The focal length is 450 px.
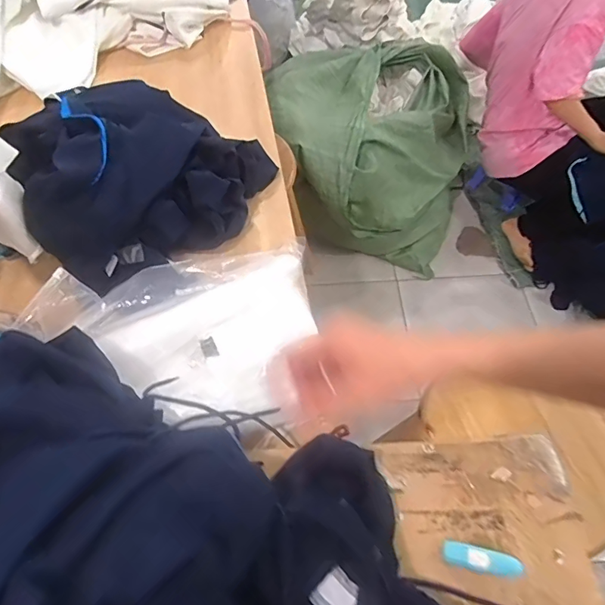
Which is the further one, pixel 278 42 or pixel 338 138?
pixel 278 42

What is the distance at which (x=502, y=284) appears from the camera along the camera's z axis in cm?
144.8

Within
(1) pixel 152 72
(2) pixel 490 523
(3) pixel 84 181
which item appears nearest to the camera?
(2) pixel 490 523

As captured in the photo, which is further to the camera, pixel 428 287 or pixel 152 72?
pixel 428 287

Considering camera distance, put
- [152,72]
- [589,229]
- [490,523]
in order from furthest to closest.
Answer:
[589,229] → [152,72] → [490,523]

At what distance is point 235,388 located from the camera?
0.519 m

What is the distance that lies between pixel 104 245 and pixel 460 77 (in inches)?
51.12

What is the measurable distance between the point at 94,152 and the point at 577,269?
137.9 centimetres

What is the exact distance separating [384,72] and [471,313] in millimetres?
865

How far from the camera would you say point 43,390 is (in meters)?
0.408

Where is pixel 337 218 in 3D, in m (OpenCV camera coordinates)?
(0.101, -0.250, 1.293)

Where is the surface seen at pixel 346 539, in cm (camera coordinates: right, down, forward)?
(3.6, 19.6, 39.4)

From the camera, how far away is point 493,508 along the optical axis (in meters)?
0.467

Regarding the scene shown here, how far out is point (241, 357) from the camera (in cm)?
54.8

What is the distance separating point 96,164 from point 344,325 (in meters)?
1.072

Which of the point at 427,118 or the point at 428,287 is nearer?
the point at 427,118

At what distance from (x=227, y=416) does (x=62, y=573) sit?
222mm

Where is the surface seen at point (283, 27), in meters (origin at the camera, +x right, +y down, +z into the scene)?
(-0.087, -1.245, 1.912)

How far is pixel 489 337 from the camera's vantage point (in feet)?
4.512

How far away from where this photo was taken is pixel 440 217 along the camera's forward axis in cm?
147.4

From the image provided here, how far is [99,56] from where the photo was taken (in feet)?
2.931

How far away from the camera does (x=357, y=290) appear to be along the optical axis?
57.42 inches

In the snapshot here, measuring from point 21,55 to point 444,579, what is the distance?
1096mm
